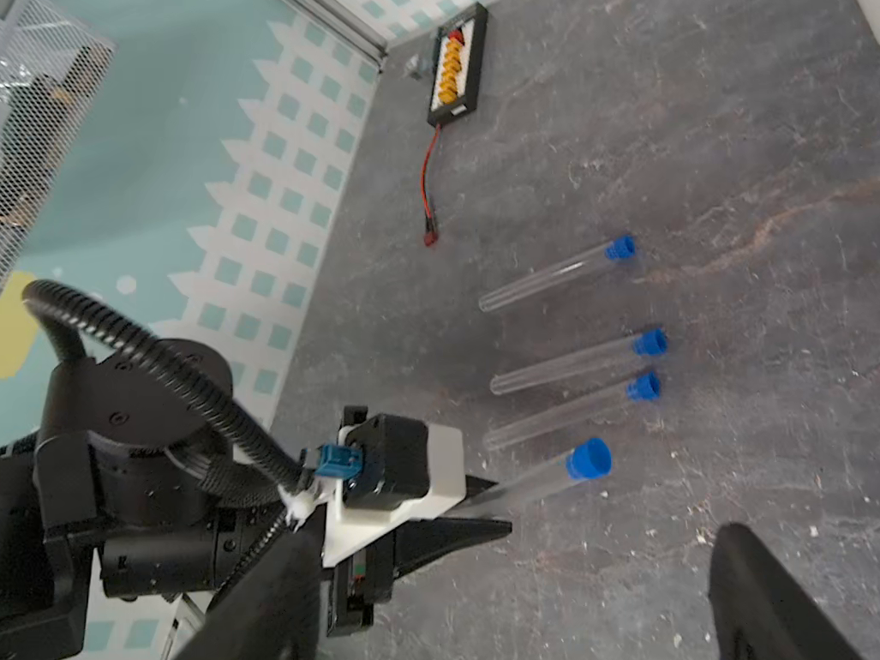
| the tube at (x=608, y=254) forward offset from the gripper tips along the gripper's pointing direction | 35.1 cm |
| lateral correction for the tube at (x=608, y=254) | Right |
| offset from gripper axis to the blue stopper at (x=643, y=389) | 9.2 cm to the right, 17.2 cm down |
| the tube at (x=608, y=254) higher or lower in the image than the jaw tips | Higher |
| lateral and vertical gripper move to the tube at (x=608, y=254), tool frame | 7.8 cm to the right, 12.1 cm down |
